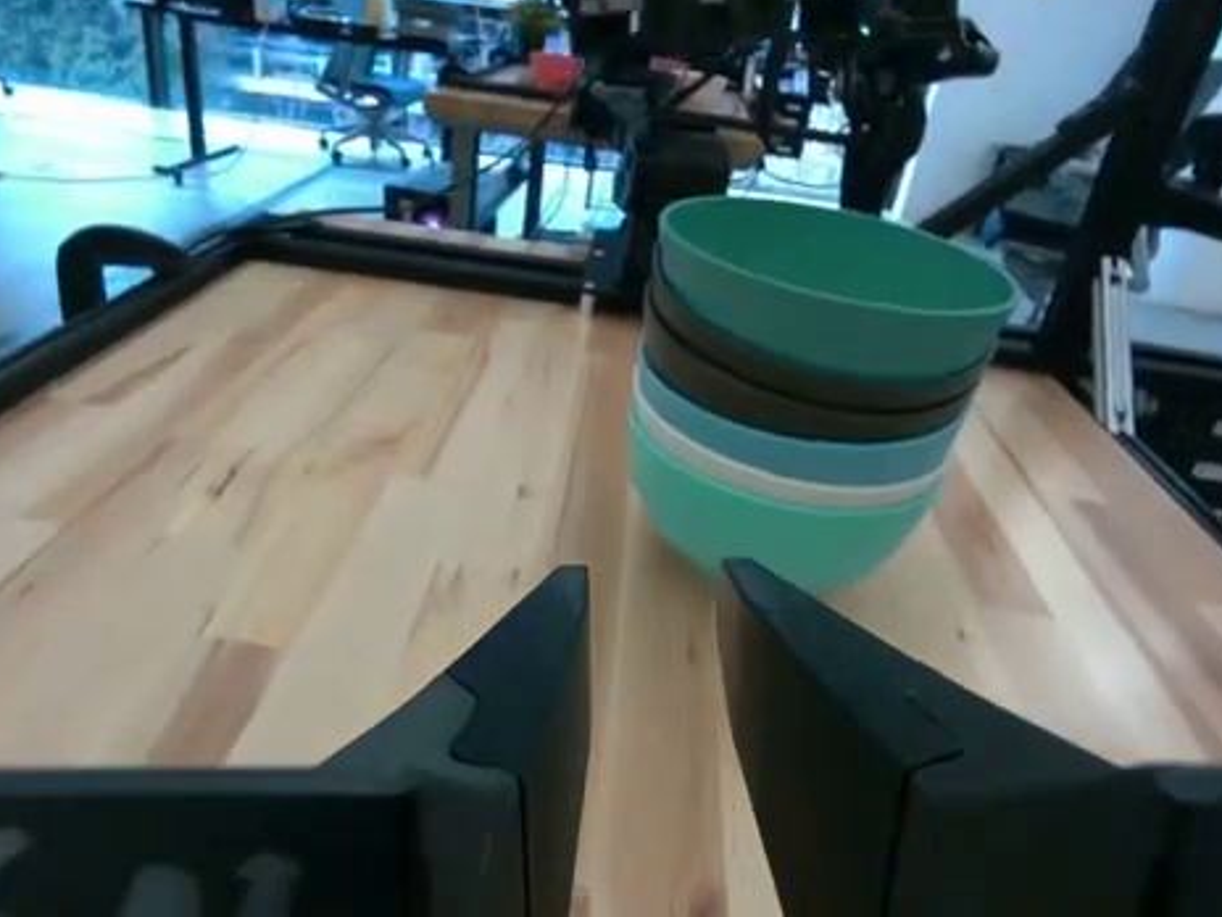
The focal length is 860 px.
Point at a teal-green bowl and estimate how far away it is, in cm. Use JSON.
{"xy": [888, 322], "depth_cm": 30.0}
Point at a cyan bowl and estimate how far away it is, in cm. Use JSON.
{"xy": [841, 465], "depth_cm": 33.2}
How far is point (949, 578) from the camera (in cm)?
45.1
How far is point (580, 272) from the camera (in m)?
0.80
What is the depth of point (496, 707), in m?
0.07
